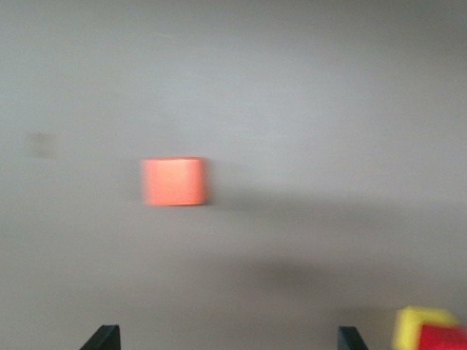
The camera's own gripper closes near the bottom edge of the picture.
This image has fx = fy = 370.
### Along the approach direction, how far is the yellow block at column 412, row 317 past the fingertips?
I'd say 25.0 cm.

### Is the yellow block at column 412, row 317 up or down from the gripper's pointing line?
It's down.

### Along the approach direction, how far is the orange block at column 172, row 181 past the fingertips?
I'd say 23.2 cm.

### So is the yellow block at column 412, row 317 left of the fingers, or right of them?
The yellow block at column 412, row 317? right.

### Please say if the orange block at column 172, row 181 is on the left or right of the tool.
left

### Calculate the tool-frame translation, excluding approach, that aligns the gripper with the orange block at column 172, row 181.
Move 7.5 cm left and 5.7 cm up.

